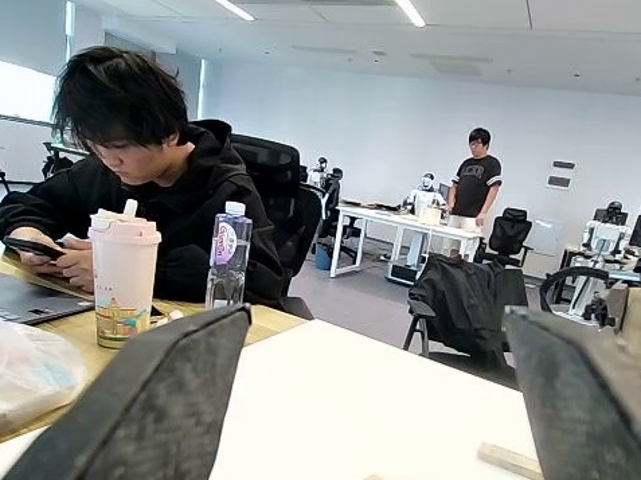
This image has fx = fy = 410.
From where this photo was taken, how far away is pixel column 67, row 327? [centimeters]

66.3

Is pixel column 118, row 256 more distant from the camera than 100 centimeters? Yes or no?

no

how far apart pixel column 391, row 374 and pixel column 430, row 444
[centimeters]

16.9

is pixel column 391, row 374 further away than 40 centimeters from cam
Yes or no?

yes

In this picture, how far from the camera is pixel column 351, row 456? [centimeters]

41.6

